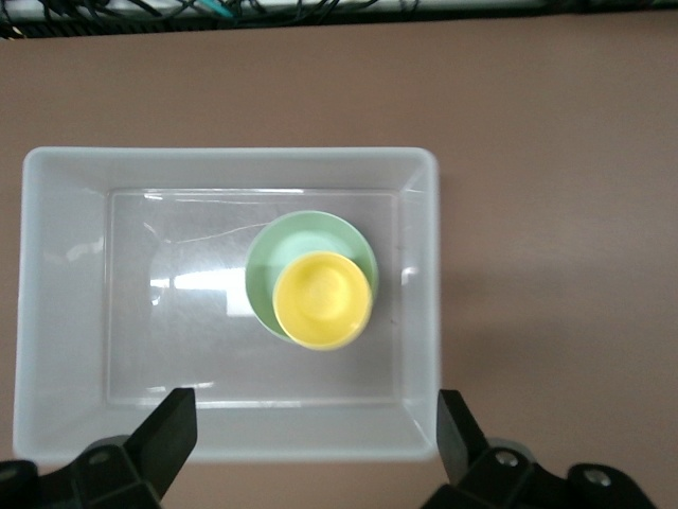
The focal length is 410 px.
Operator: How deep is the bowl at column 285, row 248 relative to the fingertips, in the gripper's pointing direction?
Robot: Estimated 252 mm.
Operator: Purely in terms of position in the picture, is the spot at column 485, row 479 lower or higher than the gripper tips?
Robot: In the picture, the spot at column 485, row 479 appears lower than the gripper tips.
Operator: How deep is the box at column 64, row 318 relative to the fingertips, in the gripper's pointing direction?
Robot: Estimated 187 mm.
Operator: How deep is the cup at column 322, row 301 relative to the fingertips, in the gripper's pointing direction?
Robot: Estimated 196 mm.
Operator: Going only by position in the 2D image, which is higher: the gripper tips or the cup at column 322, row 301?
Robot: In the 2D image, the cup at column 322, row 301 appears higher than the gripper tips.
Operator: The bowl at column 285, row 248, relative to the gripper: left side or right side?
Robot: Left, I think.
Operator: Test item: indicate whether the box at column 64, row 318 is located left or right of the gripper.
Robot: Should be left.
